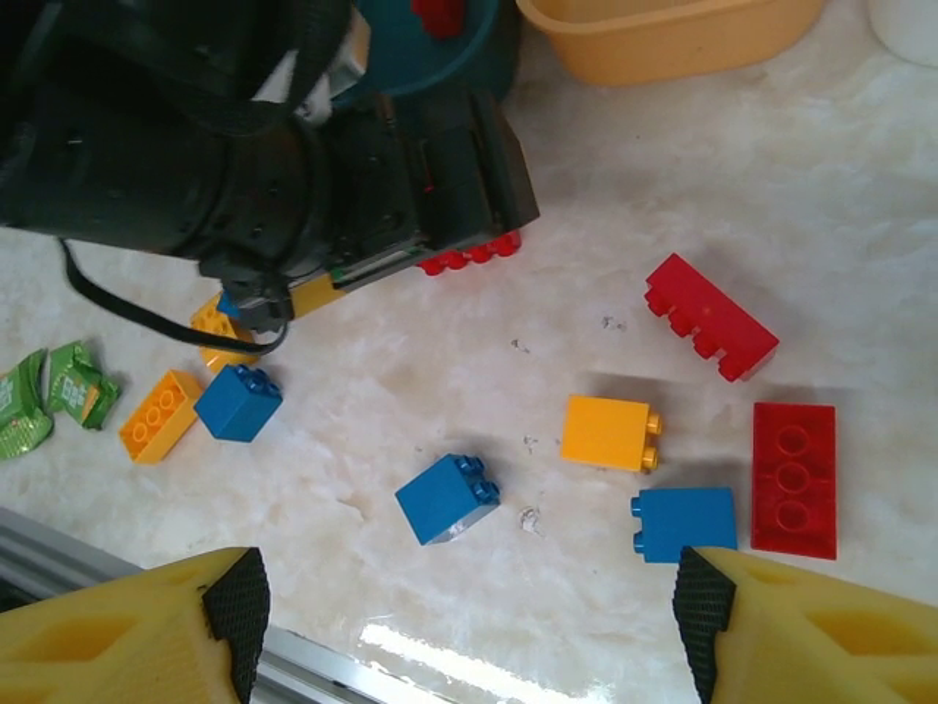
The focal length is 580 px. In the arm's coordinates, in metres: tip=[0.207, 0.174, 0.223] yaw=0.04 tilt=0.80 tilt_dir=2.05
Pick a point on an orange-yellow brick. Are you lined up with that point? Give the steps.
Orange-yellow brick: pixel (611, 434)
Spot straight below the gripper: (638, 533)
Gap right in the picture ≈ -0.009 m
Gap up in the picture ≈ 0.044 m
Picture right, in the arm's axes = (cos(yaw), sin(yaw)) = (cos(0.04), sin(0.04)) = (0.999, 0.040)
Picture up, in the arm's axes = (-sin(yaw), cos(yaw)) = (-0.040, 0.999)
Move = gap right × picture right + gap up × picture up = -0.009 × (0.999, 0.040) + 0.044 × (-0.040, 0.999) = (-0.011, 0.044) m
Goal = tip + move = (0.207, 0.174) + (-0.011, 0.044) = (0.196, 0.218) m
Length of the move = √((-0.011)² + 0.044²) = 0.045 m
Lined up (within 0.02 m)? 0.045 ≥ 0.02, so no
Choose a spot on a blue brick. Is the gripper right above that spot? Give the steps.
Blue brick: pixel (447, 499)
Spot straight below the gripper: (638, 533)
Gap right in the picture ≈ -0.093 m
Gap up in the picture ≈ 0.017 m
Picture right, in the arm's axes = (cos(yaw), sin(yaw)) = (cos(0.04), sin(0.04)) = (0.999, 0.040)
Picture up, in the arm's axes = (-sin(yaw), cos(yaw)) = (-0.040, 0.999)
Move = gap right × picture right + gap up × picture up = -0.093 × (0.999, 0.040) + 0.017 × (-0.040, 0.999) = (-0.094, 0.013) m
Goal = tip + move = (0.207, 0.174) + (-0.094, 0.013) = (0.113, 0.187) m
Length of the move = √((-0.094)² + 0.013²) = 0.095 m
Lined up (within 0.02 m)? 0.095 ≥ 0.02, so no
